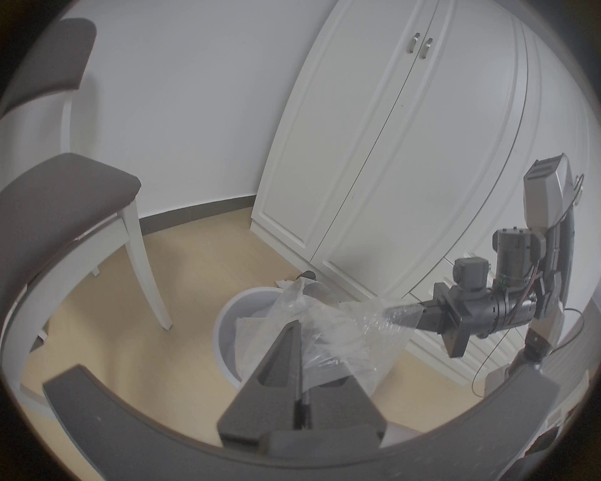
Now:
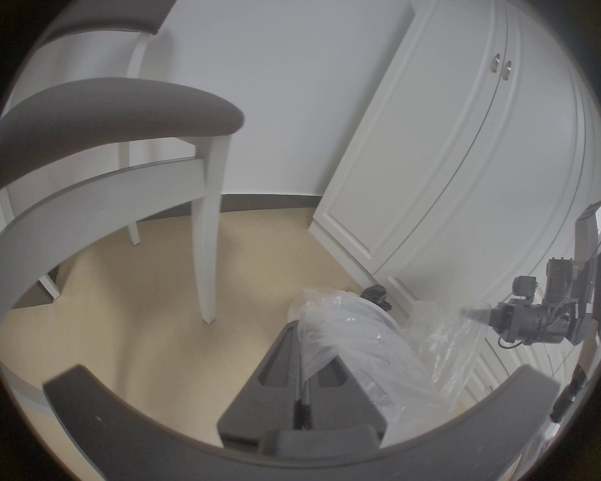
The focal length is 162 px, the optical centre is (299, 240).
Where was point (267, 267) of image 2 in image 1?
[212, 272]
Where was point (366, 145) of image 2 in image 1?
[286, 145]
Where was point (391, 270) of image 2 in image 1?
[323, 255]
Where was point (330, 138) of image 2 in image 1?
[258, 140]
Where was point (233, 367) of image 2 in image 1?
[194, 361]
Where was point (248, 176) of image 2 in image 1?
[183, 190]
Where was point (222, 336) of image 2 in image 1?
[180, 338]
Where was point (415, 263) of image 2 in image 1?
[342, 246]
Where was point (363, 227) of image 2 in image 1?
[293, 221]
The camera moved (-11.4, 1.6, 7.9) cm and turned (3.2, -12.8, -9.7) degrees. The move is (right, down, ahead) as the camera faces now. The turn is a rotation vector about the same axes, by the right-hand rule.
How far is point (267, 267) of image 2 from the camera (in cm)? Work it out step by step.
In image 1: (212, 272)
Lens distortion: too large to triangulate
Depth ≈ 57.4 cm
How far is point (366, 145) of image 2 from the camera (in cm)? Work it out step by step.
In image 1: (286, 145)
Lens distortion: too large to triangulate
Depth ≈ 54.6 cm
